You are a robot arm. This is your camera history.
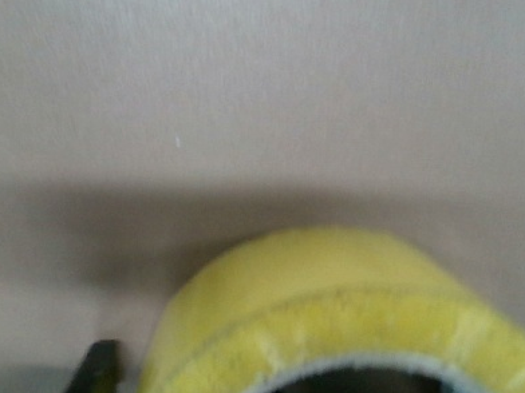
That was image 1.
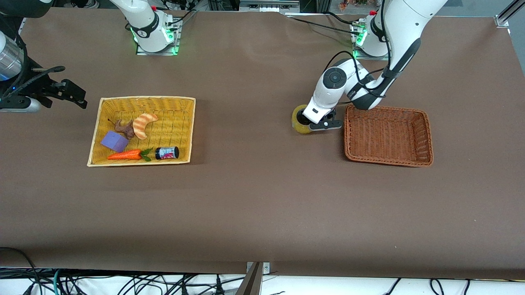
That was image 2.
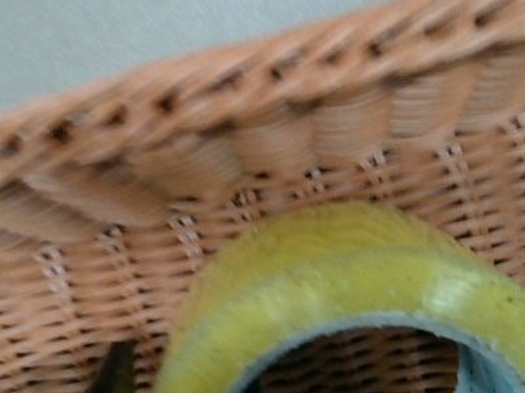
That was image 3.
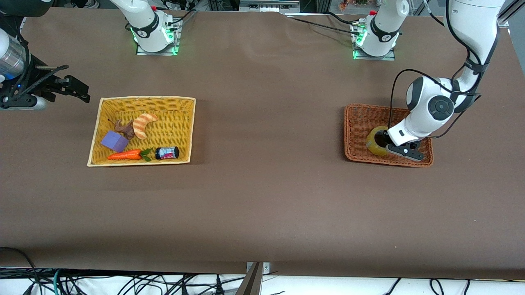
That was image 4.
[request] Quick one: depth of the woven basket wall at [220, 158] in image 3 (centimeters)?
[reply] 13.1
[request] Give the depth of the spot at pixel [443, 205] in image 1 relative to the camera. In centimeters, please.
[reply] 15.5
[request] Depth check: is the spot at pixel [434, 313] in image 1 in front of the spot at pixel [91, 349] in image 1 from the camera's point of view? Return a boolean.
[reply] True
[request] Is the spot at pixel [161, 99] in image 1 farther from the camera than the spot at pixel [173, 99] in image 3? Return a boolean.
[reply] True
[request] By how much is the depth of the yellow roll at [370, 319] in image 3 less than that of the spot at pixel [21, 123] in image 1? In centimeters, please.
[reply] 2.8
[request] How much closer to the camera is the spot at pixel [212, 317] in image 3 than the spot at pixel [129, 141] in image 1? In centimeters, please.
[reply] 3.1
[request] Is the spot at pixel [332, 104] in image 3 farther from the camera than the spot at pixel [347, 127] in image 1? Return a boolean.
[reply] False
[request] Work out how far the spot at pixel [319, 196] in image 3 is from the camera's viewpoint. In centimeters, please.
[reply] 16.4
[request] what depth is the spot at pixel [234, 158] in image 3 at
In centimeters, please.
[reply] 13.4
